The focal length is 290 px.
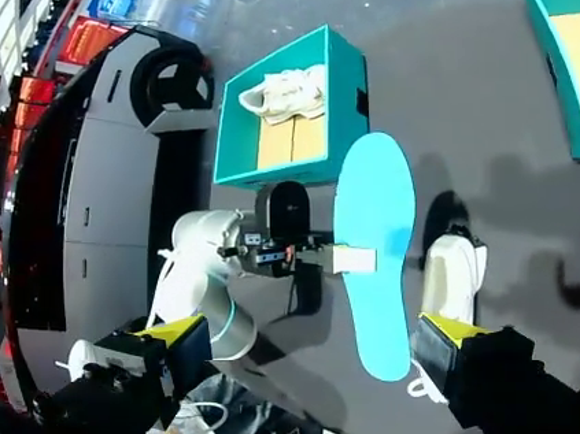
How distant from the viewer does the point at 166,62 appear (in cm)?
244.8

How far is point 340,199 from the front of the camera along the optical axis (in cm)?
29.9

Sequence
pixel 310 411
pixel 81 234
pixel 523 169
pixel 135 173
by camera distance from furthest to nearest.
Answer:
pixel 135 173 → pixel 81 234 → pixel 310 411 → pixel 523 169

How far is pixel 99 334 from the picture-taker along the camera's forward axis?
196.5 cm

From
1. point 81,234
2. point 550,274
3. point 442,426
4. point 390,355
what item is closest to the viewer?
point 390,355

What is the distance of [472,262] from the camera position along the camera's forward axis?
35.0 cm

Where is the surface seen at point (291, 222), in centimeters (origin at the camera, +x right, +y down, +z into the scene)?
(0.2, 0.6, 34.4)

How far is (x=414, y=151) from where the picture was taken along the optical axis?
0.501m

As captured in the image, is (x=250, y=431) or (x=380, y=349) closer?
(x=380, y=349)

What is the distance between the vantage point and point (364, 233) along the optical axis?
27.7 centimetres

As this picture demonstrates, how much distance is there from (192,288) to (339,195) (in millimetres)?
256

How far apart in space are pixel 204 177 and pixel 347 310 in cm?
211.7

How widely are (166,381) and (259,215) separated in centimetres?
26.8

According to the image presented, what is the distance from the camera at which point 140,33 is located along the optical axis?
220.3cm

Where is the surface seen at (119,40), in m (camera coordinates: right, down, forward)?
(-1.674, -1.682, 2.066)

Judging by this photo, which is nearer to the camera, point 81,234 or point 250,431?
point 250,431

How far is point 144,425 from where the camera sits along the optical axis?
2.37 inches

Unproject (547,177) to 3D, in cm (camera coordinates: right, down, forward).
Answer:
(40.1, -6.3, 31.9)

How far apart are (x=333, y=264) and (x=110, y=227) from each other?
241.9cm

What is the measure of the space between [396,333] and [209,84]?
3.133 metres

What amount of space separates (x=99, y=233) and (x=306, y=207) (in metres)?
2.339

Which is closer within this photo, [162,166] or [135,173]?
[135,173]

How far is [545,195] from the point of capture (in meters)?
0.323
